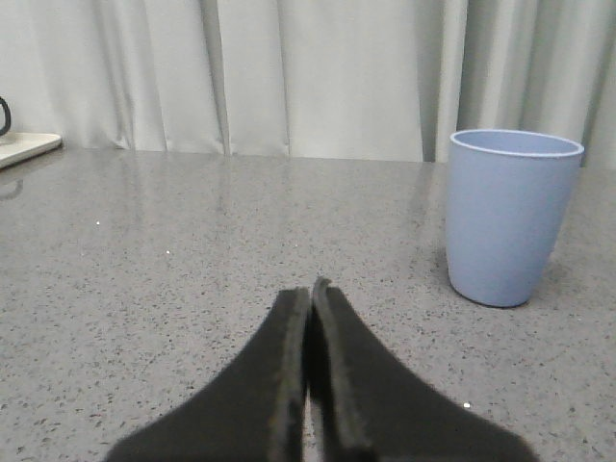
object length the blue cup (cm) ... 12
camera-to-blue cup distance (cm) ... 28
